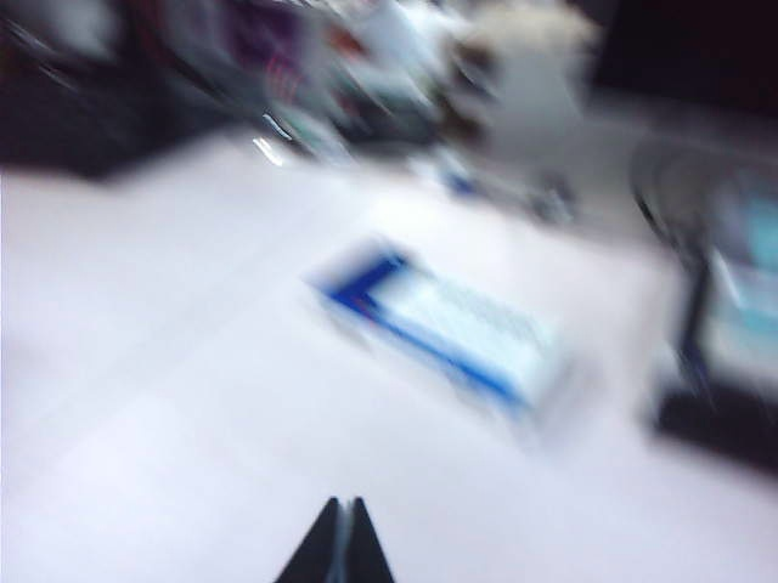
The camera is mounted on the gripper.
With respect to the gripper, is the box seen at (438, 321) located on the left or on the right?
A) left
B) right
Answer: B)
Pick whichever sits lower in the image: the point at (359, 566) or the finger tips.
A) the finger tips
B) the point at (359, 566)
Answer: B)
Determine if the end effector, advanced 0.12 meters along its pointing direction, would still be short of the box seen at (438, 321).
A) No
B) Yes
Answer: B)
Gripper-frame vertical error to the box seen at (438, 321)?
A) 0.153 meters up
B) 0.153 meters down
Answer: B)
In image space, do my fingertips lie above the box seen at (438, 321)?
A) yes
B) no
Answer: B)
